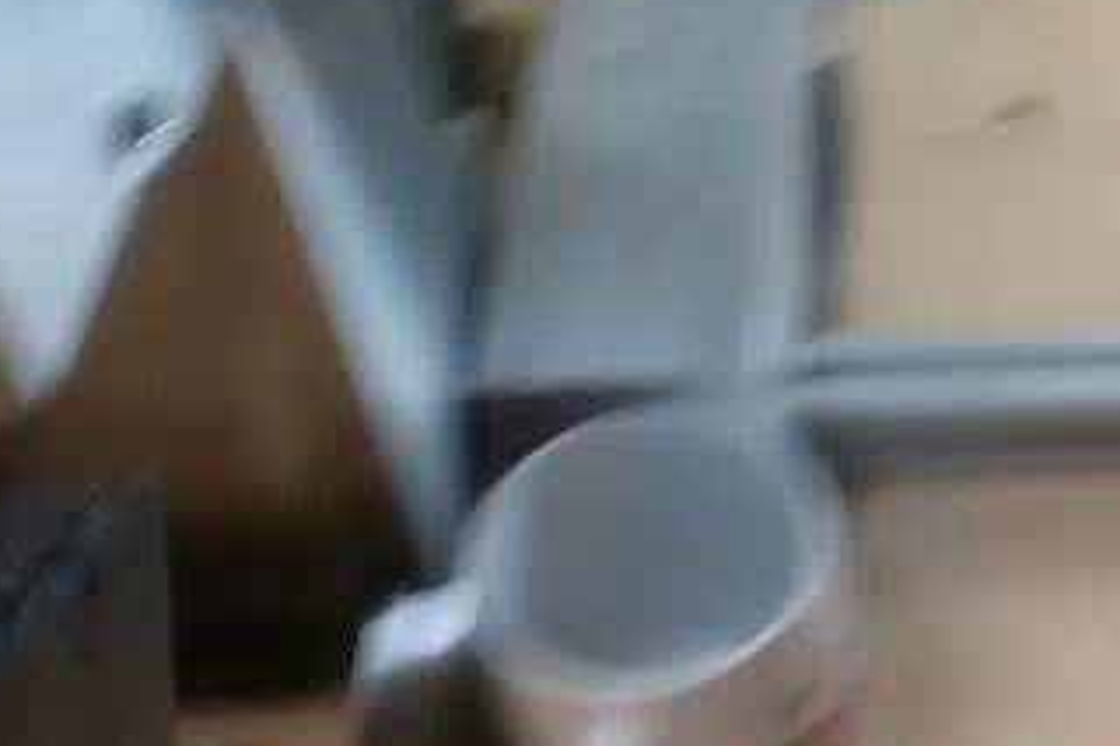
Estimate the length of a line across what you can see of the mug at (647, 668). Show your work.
Real size ≈ 8.5 cm
Edge pixels: (496, 694), (862, 633)
Apparent size = √((862 − 496)² + (694 − 633)²) = 371 px
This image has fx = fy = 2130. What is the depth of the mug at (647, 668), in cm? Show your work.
Distance = focal length × real size ÷ apparent size = 2130 × 8.5 ÷ 371 = 48.8 cm
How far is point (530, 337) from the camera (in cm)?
55.4
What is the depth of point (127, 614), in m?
0.105
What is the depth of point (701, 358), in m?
0.549
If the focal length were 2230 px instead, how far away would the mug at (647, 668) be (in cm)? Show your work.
Distance = focal length × real size ÷ apparent size = 2230 × 8.5 ÷ 371 = 51.1 cm
